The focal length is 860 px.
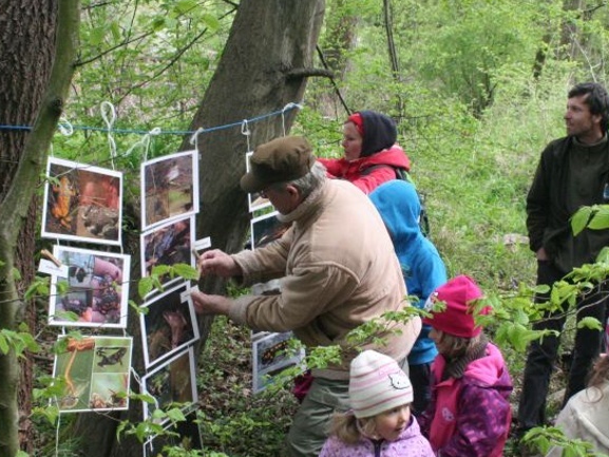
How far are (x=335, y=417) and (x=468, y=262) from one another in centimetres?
525

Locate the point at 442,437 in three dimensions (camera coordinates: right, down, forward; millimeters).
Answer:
(574, 867, 3541)

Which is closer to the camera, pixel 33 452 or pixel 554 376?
pixel 33 452

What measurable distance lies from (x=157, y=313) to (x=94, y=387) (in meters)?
0.47

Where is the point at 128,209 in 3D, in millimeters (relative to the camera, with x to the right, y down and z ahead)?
(-869, -93, 4264)

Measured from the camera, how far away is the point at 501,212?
31.2ft

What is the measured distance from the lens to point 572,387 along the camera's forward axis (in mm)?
5187

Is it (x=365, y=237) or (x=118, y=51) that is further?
(x=118, y=51)

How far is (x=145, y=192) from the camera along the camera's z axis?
11.9 feet

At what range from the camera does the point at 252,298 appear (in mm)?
3671

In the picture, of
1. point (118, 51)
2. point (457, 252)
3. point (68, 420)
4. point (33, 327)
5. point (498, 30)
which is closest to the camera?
point (33, 327)

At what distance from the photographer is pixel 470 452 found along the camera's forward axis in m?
3.39

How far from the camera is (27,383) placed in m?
3.46

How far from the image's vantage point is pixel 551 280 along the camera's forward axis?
5.22m

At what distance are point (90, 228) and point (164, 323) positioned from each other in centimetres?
66

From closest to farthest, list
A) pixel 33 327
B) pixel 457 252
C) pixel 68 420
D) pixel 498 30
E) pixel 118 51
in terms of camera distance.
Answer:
pixel 33 327 < pixel 68 420 < pixel 118 51 < pixel 457 252 < pixel 498 30

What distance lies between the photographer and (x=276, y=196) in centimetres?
346

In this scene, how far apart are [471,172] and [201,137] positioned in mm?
6466

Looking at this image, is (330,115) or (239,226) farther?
(330,115)

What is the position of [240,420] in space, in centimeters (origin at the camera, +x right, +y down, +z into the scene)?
(-34, 100, 447)

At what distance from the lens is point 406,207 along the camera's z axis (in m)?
4.36

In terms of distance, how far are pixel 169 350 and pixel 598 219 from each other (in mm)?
2309

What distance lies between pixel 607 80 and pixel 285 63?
1146cm
